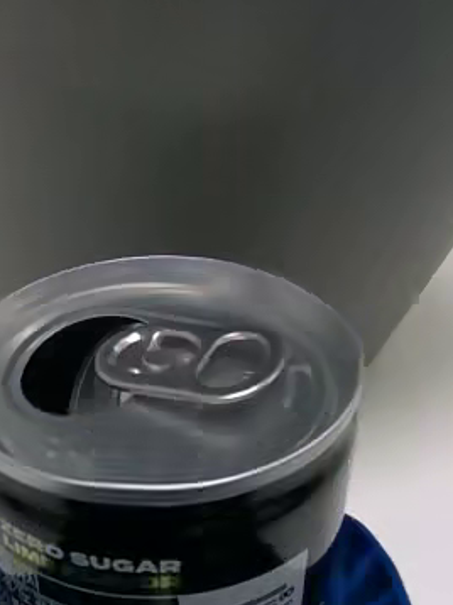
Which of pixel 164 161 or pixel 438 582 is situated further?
pixel 438 582

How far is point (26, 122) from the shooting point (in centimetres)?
12.9

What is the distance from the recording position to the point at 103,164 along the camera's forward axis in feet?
0.425

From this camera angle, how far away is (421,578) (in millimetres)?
180

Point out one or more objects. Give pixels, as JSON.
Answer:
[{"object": "can", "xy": [159, 472]}]

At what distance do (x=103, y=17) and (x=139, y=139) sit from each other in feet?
0.077

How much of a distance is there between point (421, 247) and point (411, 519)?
0.257ft

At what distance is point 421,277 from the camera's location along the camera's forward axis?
0.190 meters

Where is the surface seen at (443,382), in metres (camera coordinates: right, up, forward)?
(0.072, -0.027, 0.227)

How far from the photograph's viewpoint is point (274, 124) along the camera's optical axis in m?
0.119

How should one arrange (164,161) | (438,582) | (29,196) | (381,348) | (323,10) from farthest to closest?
1. (381,348)
2. (438,582)
3. (29,196)
4. (164,161)
5. (323,10)

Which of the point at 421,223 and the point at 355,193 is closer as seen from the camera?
the point at 355,193

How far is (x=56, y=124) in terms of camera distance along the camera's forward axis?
0.126m

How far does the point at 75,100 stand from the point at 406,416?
0.147 m

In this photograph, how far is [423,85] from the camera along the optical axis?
0.119 metres

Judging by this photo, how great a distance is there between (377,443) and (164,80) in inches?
5.39

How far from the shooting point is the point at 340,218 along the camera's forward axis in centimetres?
14.3

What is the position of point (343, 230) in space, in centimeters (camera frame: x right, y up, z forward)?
(2.5, 1.6, 14.7)
